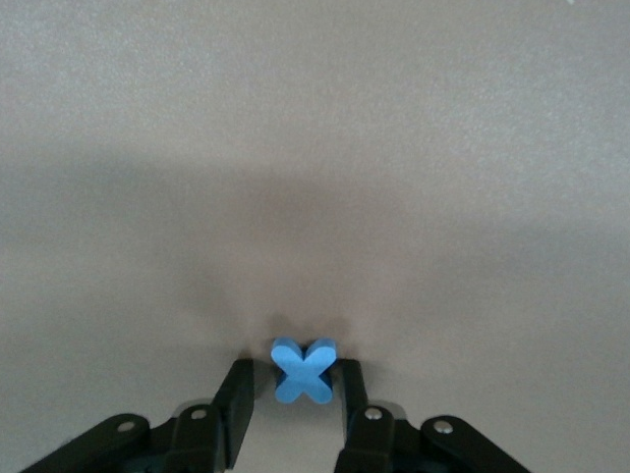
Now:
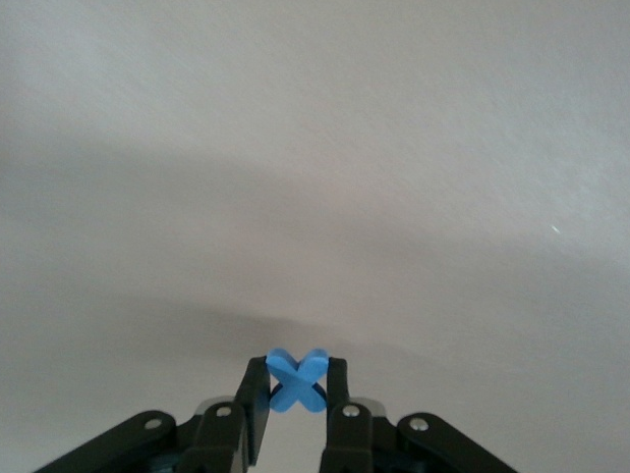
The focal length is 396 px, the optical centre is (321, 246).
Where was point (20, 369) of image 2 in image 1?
out of view
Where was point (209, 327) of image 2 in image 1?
[81, 193]
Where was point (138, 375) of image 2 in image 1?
out of view
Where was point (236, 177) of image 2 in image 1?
out of view
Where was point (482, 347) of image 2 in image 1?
[473, 193]
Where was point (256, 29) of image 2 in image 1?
out of view
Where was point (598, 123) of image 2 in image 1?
out of view
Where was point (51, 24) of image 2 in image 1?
out of view
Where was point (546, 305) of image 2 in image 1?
[561, 121]
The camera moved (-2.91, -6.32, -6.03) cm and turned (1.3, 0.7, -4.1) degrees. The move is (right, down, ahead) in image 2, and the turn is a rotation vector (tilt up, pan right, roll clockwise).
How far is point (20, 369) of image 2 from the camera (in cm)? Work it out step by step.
In image 1: out of view, so can't triangulate
Depth by eye ≈ 20.6 cm
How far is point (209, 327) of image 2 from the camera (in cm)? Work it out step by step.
In image 1: (81, 193)
Lens distortion: small
Without the rotation = (81, 193) rotated by (-1.3, -0.7, 4.1) degrees = (79, 185)
Shift in y = 185 - 327 = -142 px
Pixels from centre = 185 - 246 = -61 px
Depth = (focal length * move down - pixels from centre * move ahead) / shift = (396 * (-6.32) - (-61) * (-6.03)) / (-142) = (-2502.72 - 367.83) / (-142) = -2870.55 / (-142) = 20.2 cm
